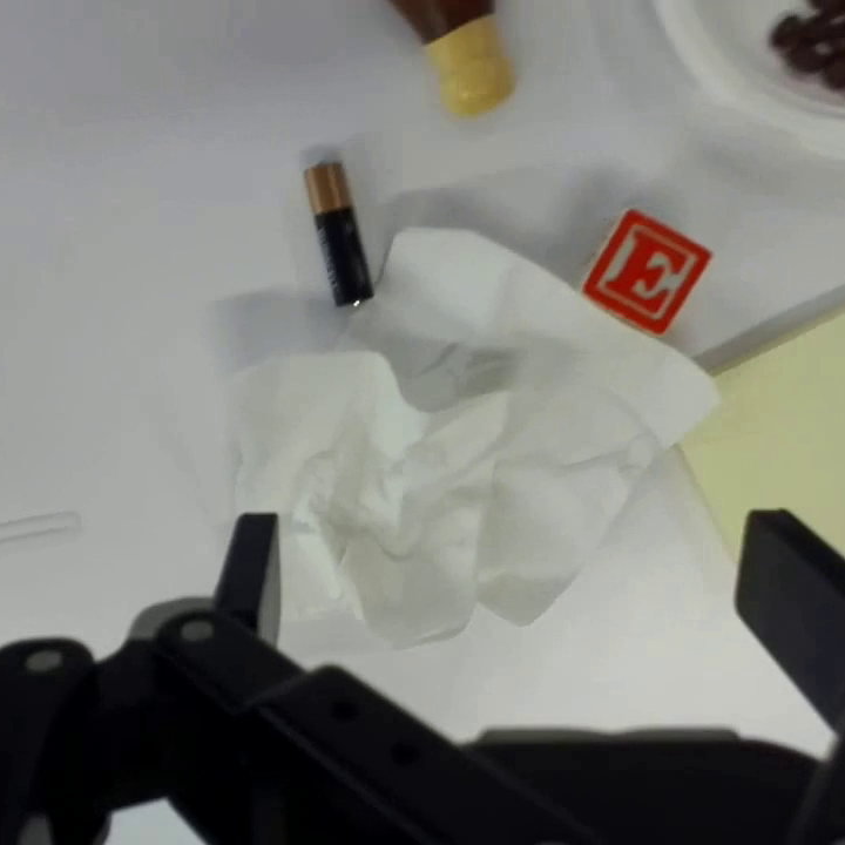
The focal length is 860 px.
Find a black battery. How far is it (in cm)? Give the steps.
Location: (342, 242)
Edge pixels: (320, 158), (356, 304)
Size in pixels = √((356 − 320)² + (304 − 158)²) = 150 px
Physical size ≈ 5.1 cm
Depth = focal length × physical size ÷ size in pixels = 860 × 5.1 ÷ 150 = 29.2 cm
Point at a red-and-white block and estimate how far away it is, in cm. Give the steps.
Location: (646, 271)
Edge pixels: (619, 316), (671, 229)
Size in pixels = √((671 − 619)² + (316 − 229)²) = 101 px
Physical size ≈ 3.0 cm
Depth = focal length × physical size ÷ size in pixels = 860 × 3.0 ÷ 101 = 25.5 cm
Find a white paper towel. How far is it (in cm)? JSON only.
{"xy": [464, 459], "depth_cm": 30.6}
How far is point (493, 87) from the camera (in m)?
0.281
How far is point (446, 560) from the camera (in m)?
0.316
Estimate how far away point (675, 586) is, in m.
0.319
